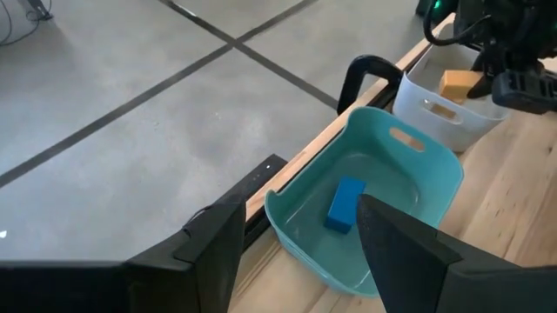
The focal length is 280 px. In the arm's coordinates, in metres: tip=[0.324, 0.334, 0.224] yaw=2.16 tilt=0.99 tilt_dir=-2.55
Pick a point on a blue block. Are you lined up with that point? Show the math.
Blue block: pixel (341, 216)
Where the gripper would land, going straight down: (292, 309)
Gap right in the image ≈ 0.057 m
Gap up in the image ≈ 0.088 m
Image right, in the arm's axes = (cos(yaw), sin(yaw)) = (cos(2.16), sin(2.16)) = (-0.556, 0.831)
Image up, in the arm's axes = (-sin(yaw), cos(yaw)) = (-0.831, -0.556)
Move = gap right × image right + gap up × image up = 0.057 × (-0.556, 0.831) + 0.088 × (-0.831, -0.556) = (-0.105, -0.002) m
Goal = tip + move = (0.324, 0.334) + (-0.105, -0.002) = (0.219, 0.332) m
Length of the move = √((-0.105)² + (-0.002)²) = 0.105 m
Lined up (within 0.02 m)? 0.105 ≥ 0.02, so no
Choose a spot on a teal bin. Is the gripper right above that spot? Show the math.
Teal bin: pixel (411, 175)
Where the gripper would land, going straight down: (292, 309)
Gap right in the image ≈ 0.159 m
Gap up in the image ≈ 0.153 m
Image right, in the arm's axes = (cos(yaw), sin(yaw)) = (cos(2.16), sin(2.16)) = (-0.556, 0.831)
Image up, in the arm's axes = (-sin(yaw), cos(yaw)) = (-0.831, -0.556)
Move = gap right × image right + gap up × image up = 0.159 × (-0.556, 0.831) + 0.153 × (-0.831, -0.556) = (-0.216, 0.047) m
Goal = tip + move = (0.324, 0.334) + (-0.216, 0.047) = (0.108, 0.381) m
Length of the move = √((-0.216)² + 0.047²) = 0.221 m
Lined up (within 0.02 m)? 0.221 ≥ 0.02, so no
